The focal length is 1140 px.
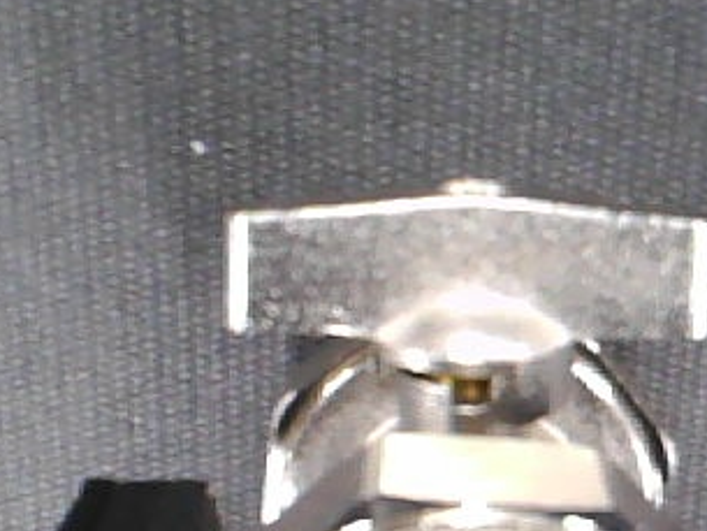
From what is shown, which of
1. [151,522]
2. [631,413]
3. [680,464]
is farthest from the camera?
[680,464]

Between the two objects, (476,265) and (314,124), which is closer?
(476,265)

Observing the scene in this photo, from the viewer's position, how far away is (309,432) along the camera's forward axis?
12.8 cm

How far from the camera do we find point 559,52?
14.3 cm

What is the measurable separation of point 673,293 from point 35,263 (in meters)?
0.09

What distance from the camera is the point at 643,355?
15.4 cm

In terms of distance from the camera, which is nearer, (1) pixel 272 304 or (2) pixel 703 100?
(1) pixel 272 304

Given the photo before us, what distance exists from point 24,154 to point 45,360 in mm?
29

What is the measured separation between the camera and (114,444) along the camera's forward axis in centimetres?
16.6

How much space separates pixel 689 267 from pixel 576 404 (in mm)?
20

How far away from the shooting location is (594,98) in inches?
5.68

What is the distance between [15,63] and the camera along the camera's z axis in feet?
0.50

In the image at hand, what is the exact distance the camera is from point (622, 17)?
0.462 feet

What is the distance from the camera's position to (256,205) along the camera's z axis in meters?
0.15

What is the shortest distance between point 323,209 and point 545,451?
0.03 metres

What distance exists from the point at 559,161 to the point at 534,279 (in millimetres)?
39

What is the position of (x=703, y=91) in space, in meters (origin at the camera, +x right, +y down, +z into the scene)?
(0.045, -0.022, 0.142)

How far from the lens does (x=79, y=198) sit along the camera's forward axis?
156mm

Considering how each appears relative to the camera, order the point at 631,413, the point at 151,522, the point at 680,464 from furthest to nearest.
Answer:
the point at 680,464 → the point at 631,413 → the point at 151,522

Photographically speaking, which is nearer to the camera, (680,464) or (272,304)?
(272,304)

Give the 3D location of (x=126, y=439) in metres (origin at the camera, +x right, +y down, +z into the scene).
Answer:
(-0.032, 0.024, 0.166)

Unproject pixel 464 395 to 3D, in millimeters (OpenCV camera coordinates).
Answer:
(11, 13, 111)

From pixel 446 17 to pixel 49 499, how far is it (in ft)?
0.29
